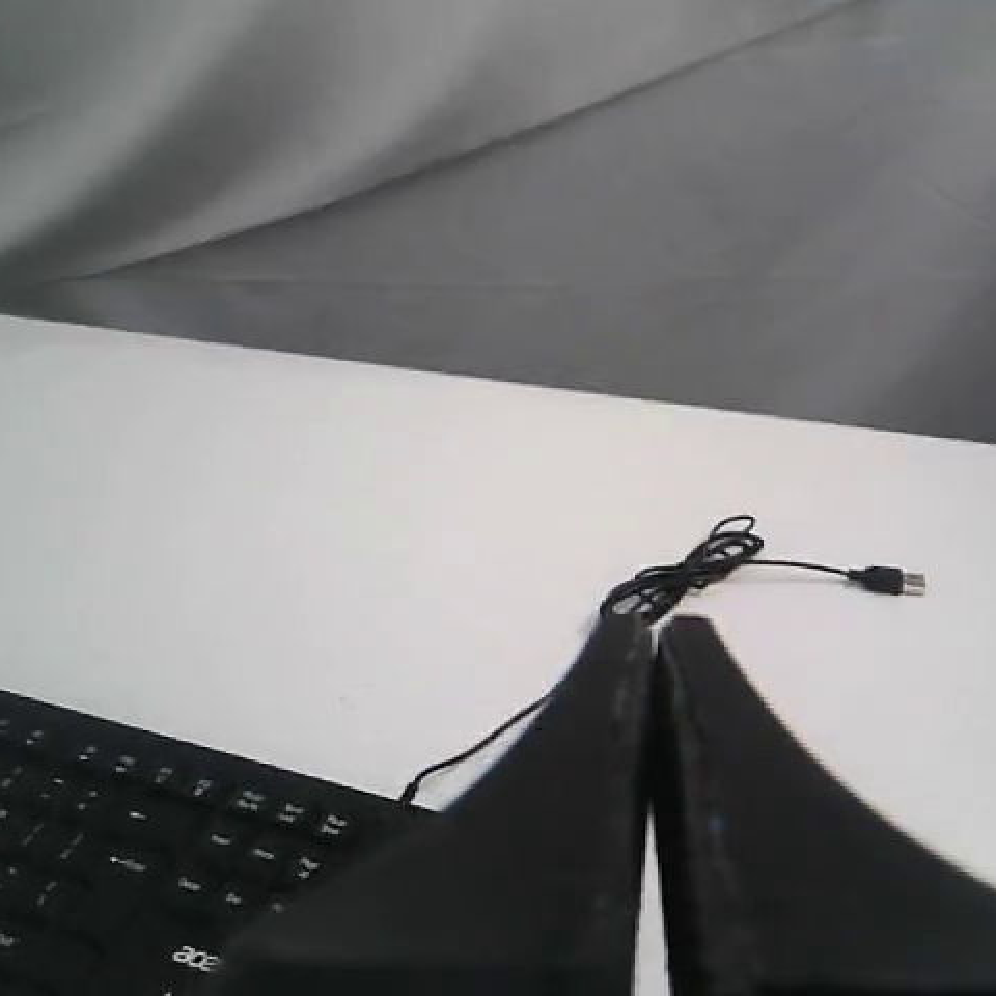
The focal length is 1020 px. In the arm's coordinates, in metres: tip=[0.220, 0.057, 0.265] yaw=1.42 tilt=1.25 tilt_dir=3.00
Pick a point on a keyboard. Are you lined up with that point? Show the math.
Keyboard: at (131, 845)
Spot straight below the gripper: below the image
Offset right in the image ~ -0.202 m
Offset up in the image ~ 0.148 m
Image right, in the arm's axes = (cos(yaw), sin(yaw)) = (cos(1.42), sin(1.42)) = (0.150, 0.989)
Image up, in the arm's axes = (-sin(yaw), cos(yaw)) = (-0.989, 0.150)
Move = offset right * image right + offset up * image up = -0.202 * (0.150, 0.989) + 0.148 * (-0.989, 0.150) = (-0.177, -0.178) m
Target = tip + move = (0.220, 0.057) + (-0.177, -0.178) = (0.043, -0.121) m
Distance to move = sqrt((-0.177)**2 + (-0.178)**2) = 0.251 m
Lined up (within 0.02 m)? 0.251 >= 0.02, so no
